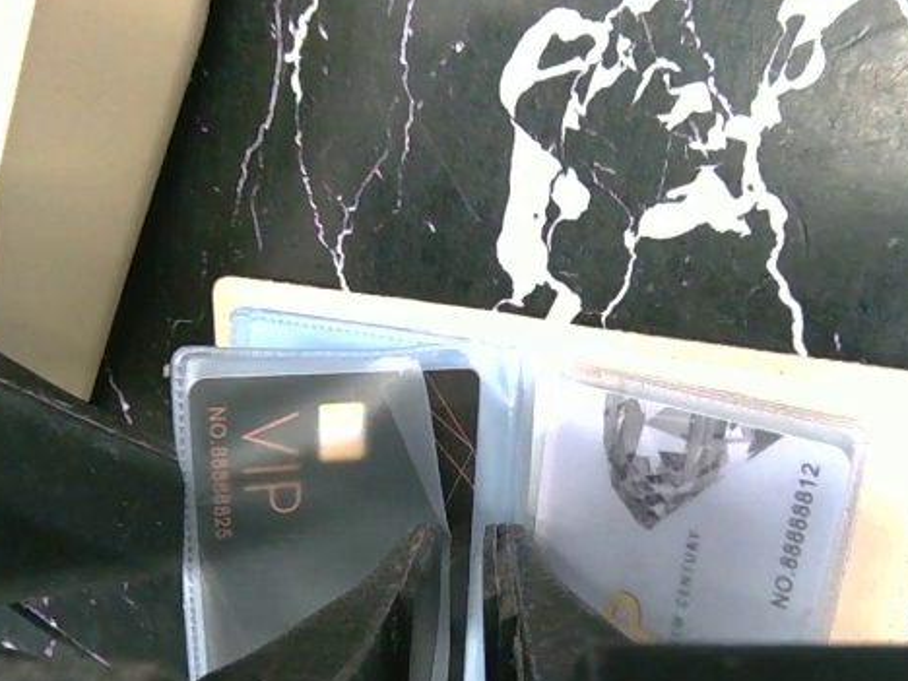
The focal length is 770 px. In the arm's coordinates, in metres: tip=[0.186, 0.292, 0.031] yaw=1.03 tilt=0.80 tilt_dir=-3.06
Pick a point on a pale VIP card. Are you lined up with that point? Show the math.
Pale VIP card: at (691, 522)
Spot straight below the gripper: (478, 526)
Error right in the picture: about 0.042 m
Error up in the picture: about 0.009 m
Picture right, in the arm's axes = (cos(yaw), sin(yaw)) = (cos(1.03), sin(1.03)) = (0.515, 0.857)
Picture up, in the arm's axes = (-sin(yaw), cos(yaw)) = (-0.857, 0.515)
Move = error right * picture right + error up * picture up = 0.042 * (0.515, 0.857) + 0.009 * (-0.857, 0.515) = (0.014, 0.041) m
Goal = tip + move = (0.186, 0.292) + (0.014, 0.041) = (0.200, 0.333) m
Distance to move = sqrt(0.014^2 + 0.041^2) = 0.043 m
Lined up (within 0.02 m)? 0.043 >= 0.02, so no
